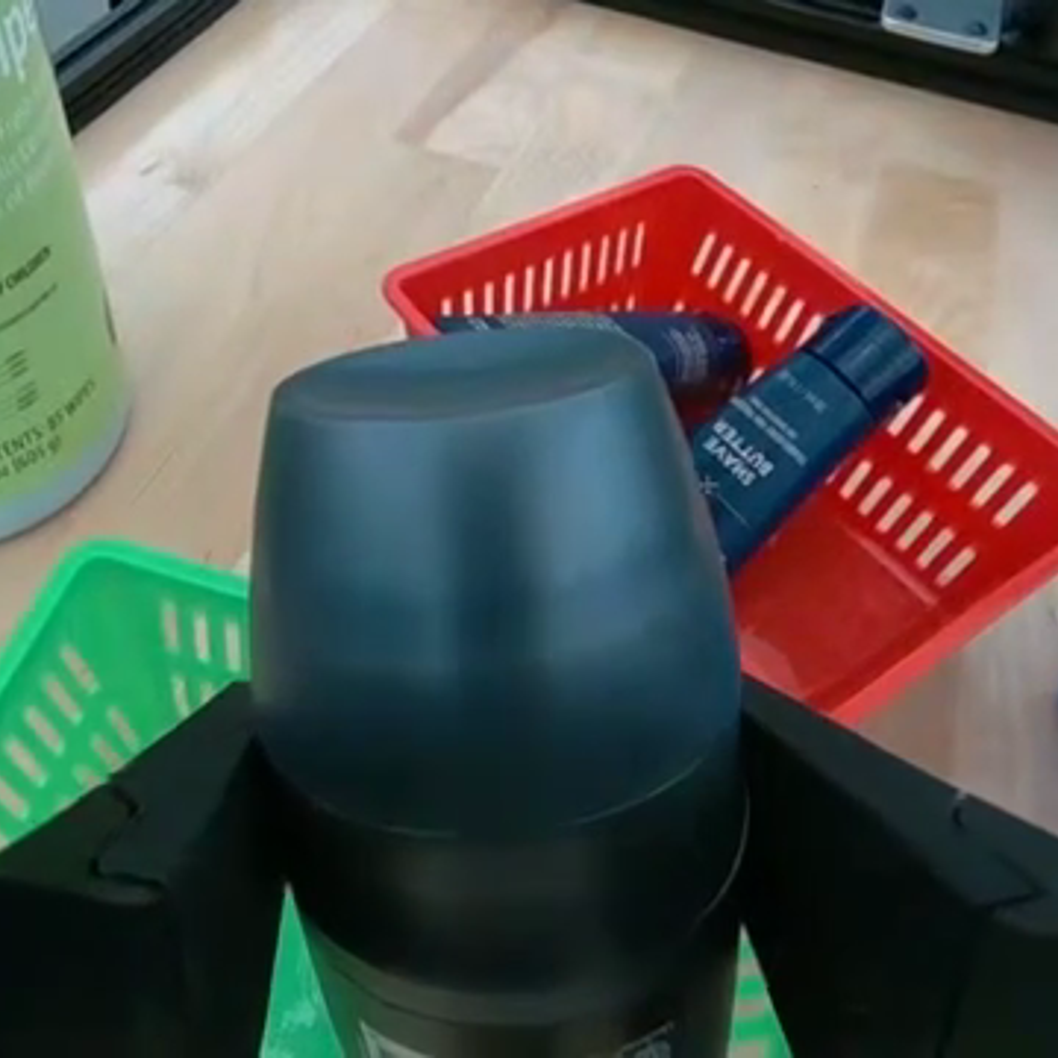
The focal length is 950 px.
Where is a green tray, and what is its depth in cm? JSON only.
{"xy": [45, 733], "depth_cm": 19.0}
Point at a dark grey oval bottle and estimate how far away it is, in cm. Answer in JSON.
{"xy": [495, 530], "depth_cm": 7.2}
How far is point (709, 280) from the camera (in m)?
0.30
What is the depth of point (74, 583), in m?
0.19
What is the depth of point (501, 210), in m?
0.39
